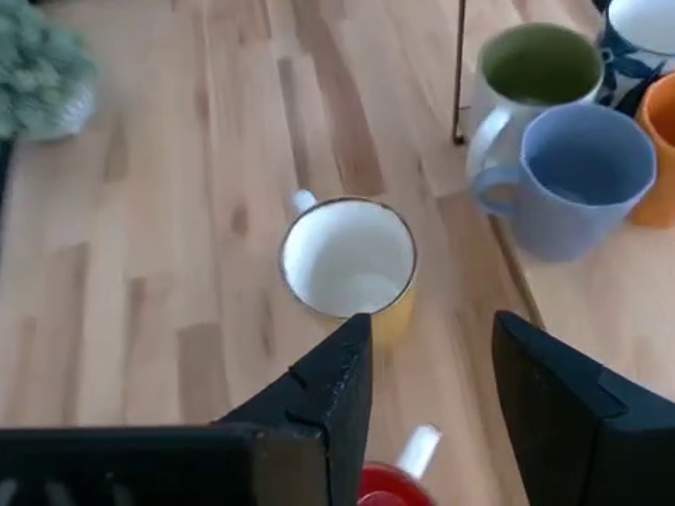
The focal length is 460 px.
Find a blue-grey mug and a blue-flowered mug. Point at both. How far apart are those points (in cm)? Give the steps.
Blue-grey mug: at (582, 177), depth ≈ 36.4 cm
Blue-flowered mug: at (660, 37), depth ≈ 33.3 cm
Offset in the image plane ≈ 10.9 cm
Depth offset = 36.4 - 33.3 = 3.1 cm
Total distance = sqrt(offset in the image plane^2 + depth offset^2) = sqrt(10.9^2 + 3.1^2) = 11.3 cm
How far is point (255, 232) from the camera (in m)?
0.456
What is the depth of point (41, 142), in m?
0.525
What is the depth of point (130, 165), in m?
0.504
